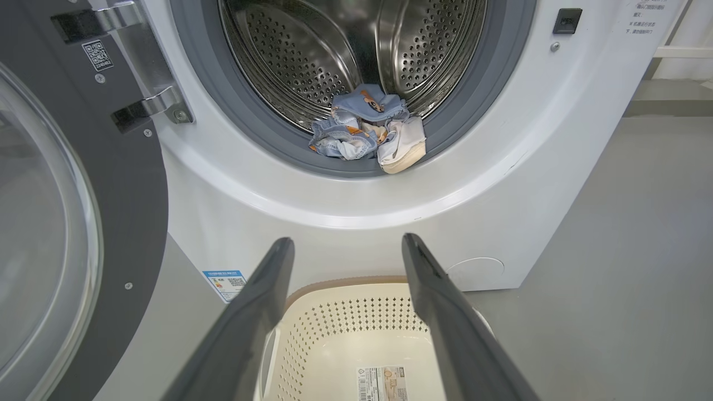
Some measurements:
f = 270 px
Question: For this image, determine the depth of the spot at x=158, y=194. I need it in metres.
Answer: Close to 0.254 metres.

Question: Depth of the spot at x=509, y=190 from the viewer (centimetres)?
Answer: I'd say 33.2 centimetres.

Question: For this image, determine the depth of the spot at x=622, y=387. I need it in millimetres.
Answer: About 369 millimetres.

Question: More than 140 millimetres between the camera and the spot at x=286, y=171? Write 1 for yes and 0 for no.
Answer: 1

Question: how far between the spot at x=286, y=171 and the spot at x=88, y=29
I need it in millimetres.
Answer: It comes to 204 millimetres.

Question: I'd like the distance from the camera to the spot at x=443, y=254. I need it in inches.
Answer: Around 16.3 inches.

